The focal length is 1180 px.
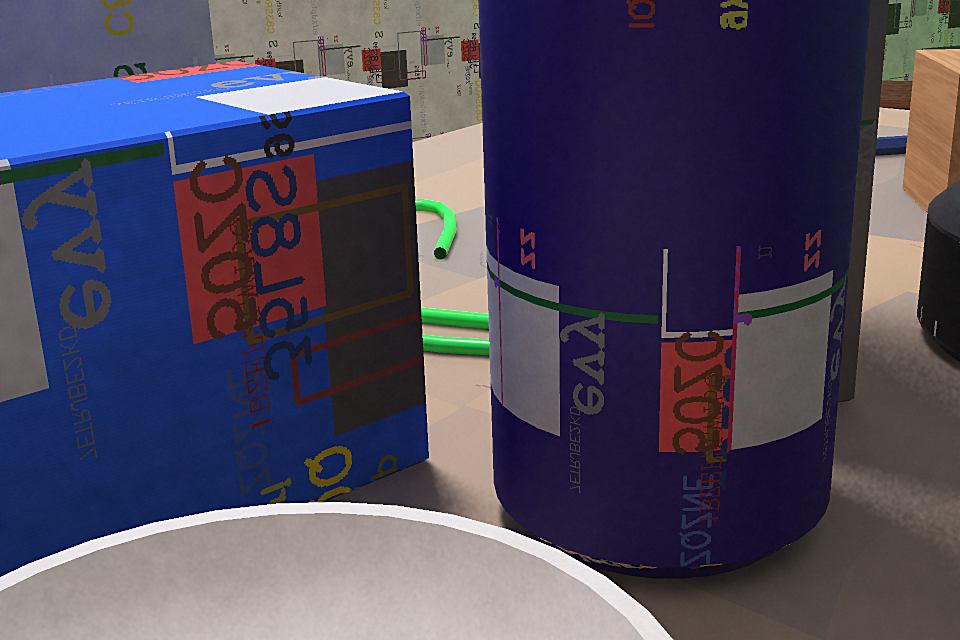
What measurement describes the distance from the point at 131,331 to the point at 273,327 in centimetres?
2.6

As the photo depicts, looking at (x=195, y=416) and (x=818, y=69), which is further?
(x=195, y=416)

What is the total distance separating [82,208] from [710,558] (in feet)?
0.37

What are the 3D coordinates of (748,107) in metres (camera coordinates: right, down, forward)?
(0.037, -0.030, 0.164)

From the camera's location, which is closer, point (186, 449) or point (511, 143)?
point (511, 143)

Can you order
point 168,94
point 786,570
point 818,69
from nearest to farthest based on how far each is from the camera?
point 818,69
point 786,570
point 168,94

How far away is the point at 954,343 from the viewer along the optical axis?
0.27 meters

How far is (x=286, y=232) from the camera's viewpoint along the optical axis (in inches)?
8.03

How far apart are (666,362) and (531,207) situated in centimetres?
3.1

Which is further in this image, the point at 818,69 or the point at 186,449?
the point at 186,449

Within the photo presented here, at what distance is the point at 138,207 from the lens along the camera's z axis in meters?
0.18

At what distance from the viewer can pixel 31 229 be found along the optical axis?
17.5 cm

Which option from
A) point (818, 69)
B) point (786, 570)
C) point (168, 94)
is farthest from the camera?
point (168, 94)

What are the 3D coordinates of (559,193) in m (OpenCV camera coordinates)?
(0.012, -0.019, 0.175)

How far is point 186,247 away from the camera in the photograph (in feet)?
0.63

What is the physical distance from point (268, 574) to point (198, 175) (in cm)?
6.6

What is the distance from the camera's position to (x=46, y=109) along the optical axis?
0.682ft

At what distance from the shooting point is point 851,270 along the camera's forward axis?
0.25 metres

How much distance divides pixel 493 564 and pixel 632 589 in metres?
0.05

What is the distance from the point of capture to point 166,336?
0.19 meters

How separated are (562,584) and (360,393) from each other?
85mm

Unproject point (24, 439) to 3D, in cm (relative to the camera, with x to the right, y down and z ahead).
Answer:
(-7.0, 1.8, 18.2)

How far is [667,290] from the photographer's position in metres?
0.17
